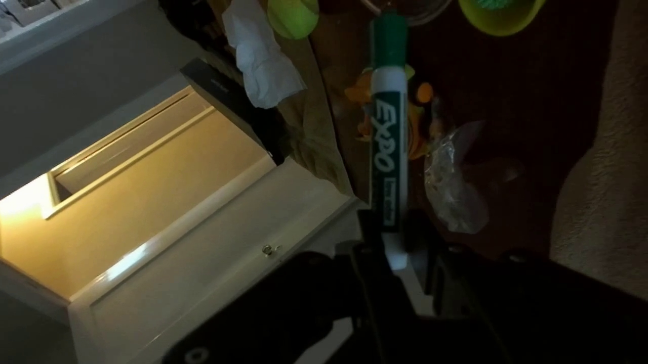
Q: depth of pixel (107, 17)
Give it in m. Format: JSON
A: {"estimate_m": 1.68}
Q: Distance of pixel (31, 331) from the lens in m? Format: JSON
A: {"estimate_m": 2.10}
Q: Which one's further back, pixel (305, 186) or pixel (19, 100)? Format: JSON
A: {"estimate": "pixel (305, 186)"}
Q: how far away is pixel (109, 171) from the camera in this shot
Give it in m. Format: JSON
A: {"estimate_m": 3.51}
Q: So is pixel (41, 79) further from the camera than 0.7 m, would you say? Format: JSON
A: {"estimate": true}
